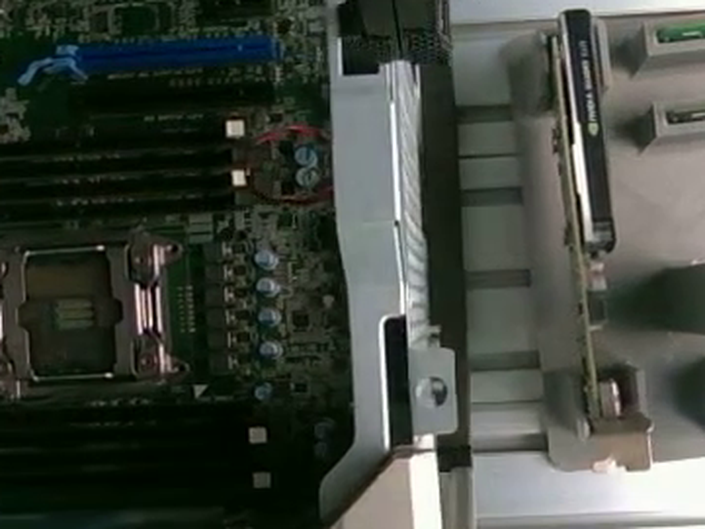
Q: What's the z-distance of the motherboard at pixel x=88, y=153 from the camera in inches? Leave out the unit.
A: 14.8
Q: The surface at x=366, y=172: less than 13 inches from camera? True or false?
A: True.
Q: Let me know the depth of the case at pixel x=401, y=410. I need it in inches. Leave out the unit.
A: 8.6
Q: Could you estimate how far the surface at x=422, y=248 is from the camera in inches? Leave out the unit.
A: 12.2
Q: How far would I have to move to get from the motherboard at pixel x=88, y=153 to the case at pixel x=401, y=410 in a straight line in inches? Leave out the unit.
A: 8.9
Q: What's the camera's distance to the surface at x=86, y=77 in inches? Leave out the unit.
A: 14.9
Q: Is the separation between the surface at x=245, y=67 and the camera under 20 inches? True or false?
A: True.
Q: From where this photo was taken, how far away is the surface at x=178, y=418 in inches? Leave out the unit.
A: 14.3
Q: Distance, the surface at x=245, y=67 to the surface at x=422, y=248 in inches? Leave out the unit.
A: 5.0
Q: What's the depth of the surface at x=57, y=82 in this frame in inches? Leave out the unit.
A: 15.0
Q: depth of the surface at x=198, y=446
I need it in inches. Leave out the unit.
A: 14.2
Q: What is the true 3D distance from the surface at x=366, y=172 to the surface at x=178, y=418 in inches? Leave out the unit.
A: 8.0
